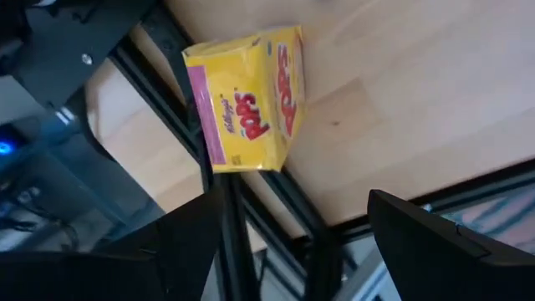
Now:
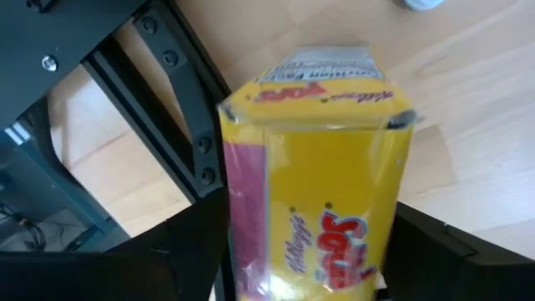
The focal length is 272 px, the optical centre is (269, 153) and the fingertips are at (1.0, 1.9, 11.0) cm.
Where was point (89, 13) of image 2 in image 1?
[112, 21]
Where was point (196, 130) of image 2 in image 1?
[187, 94]
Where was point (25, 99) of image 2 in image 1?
[70, 87]
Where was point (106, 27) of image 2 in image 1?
[124, 29]
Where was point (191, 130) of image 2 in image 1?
[183, 93]
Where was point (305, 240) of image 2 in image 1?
[230, 111]
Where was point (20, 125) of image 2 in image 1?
[66, 109]
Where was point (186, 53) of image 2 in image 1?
[177, 41]
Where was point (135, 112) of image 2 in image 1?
[146, 89]
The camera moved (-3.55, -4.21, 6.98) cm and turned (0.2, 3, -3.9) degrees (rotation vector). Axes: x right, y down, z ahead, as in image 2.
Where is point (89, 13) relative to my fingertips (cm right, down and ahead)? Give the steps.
Match in image 1: (112, 21)
Lens distortion: small
Corrected for the turn = (112, 21) rotated by (-0.2, -3, 3.9) degrees = (102, 7)
Disparity in x = 102 - 89 = 13 px
Pixels from centre = 102 - 269 = -167 px
Depth = (focal length * move right - pixels from centre * move ahead) / disparity = (272 * (-3.55) - (-167) * 6.98) / 13 = (-965.6 - (-1165.66)) / 13 = 200.06 / 13 = 15.4 cm
Right of the camera ≈ -10.4 cm
Down from the camera ≈ -8.0 cm
From the fingertips = (right, down, depth) - fingertips = (-10.4, -8.0, 15.4) - (1.0, 1.9, 11.0) = (-11.4, -9.9, 4.4) cm
If I closed now, would that point be between the fingertips? no
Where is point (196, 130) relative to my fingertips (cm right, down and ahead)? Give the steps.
Match in image 1: (187, 94)
Lens distortion: small
Corrected for the turn = (187, 94) rotated by (-0.2, -3, 3.9) degrees = (176, 88)
Disparity in y = 88 - 130 = -42 px
Pixels from centre = 88 - 153 = -65 px
Depth = (focal length * move down - pixels from centre * move ahead) / disparity = (272 * (-4.21) - (-65) * 6.98) / (-42) = (-1145.12 - (-453.7)) / (-42) = -691.42 / (-42) = 16.5 cm
Right of the camera = (x - centre x) * depth / focal length = (196 - 269) * 16.5 / 272 = -4.4 cm
Down from the camera = (y - centre y) * depth / focal length = (130 - 153) * 16.5 / 272 = -1.4 cm
From the fingertips = (right, down, depth) - fingertips = (-4.4, -1.4, 16.5) - (1.0, 1.9, 11.0) = (-5.4, -3.3, 5.5) cm
If I closed now, would that point be between the fingertips? no
